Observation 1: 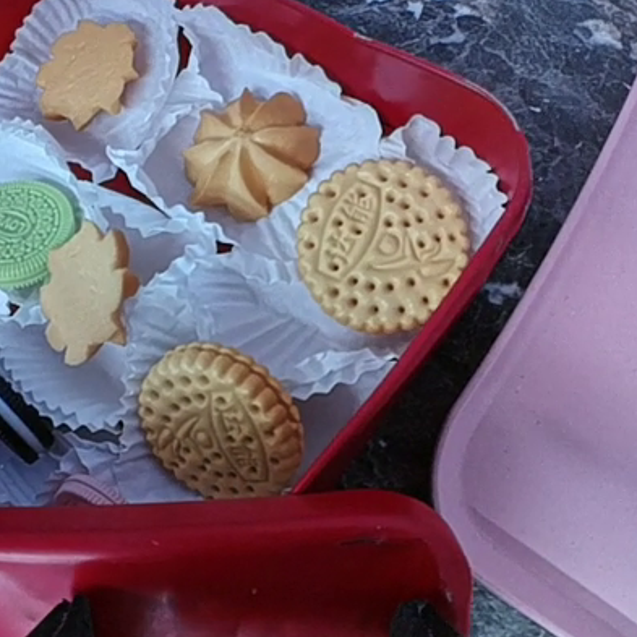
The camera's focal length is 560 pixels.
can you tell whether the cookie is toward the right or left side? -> left
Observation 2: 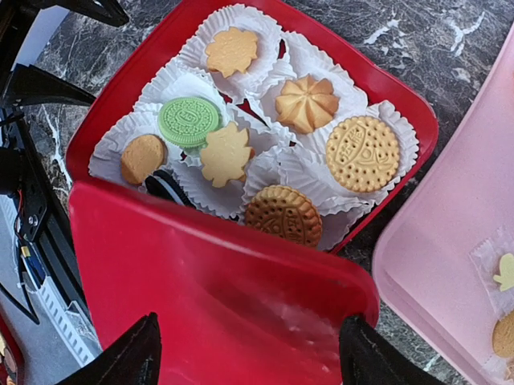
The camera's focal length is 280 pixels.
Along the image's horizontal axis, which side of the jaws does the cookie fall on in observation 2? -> right
